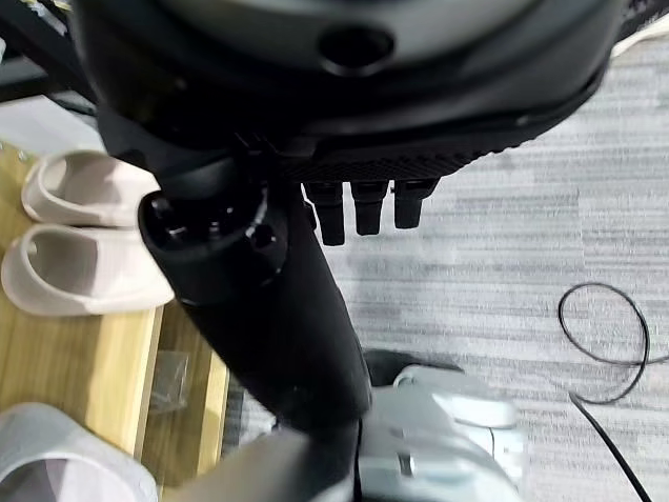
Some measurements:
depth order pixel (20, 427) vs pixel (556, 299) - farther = pixel (556, 299)
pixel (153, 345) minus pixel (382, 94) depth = 32 cm
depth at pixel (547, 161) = 62 cm
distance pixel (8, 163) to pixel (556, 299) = 84 cm
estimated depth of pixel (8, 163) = 39 cm
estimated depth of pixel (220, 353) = 9 cm
